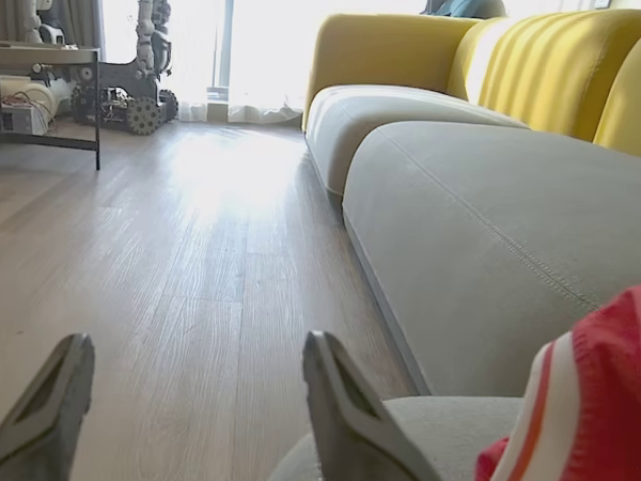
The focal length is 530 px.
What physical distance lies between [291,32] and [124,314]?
10.389ft

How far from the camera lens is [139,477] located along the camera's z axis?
0.675m

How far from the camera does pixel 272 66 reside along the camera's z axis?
3.844m

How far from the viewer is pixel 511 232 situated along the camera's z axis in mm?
720

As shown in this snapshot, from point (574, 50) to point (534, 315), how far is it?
1.382 meters

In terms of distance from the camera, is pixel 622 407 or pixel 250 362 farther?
pixel 250 362

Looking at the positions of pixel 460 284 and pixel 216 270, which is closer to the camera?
pixel 460 284

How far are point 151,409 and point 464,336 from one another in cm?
47.1

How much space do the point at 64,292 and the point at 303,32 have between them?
312.0cm

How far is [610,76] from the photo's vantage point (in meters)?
1.644

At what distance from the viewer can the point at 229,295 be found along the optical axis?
1225mm

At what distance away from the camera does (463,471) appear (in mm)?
305

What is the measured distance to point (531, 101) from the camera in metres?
1.928

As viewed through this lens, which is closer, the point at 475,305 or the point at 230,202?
the point at 475,305

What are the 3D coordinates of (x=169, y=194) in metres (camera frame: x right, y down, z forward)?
(-0.568, -0.177, 1.962)

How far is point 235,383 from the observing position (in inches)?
36.09

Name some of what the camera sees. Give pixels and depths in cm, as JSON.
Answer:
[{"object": "seat", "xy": [526, 232], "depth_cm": 71.0}]

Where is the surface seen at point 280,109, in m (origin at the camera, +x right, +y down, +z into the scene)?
(-0.300, -0.939, 3.929)
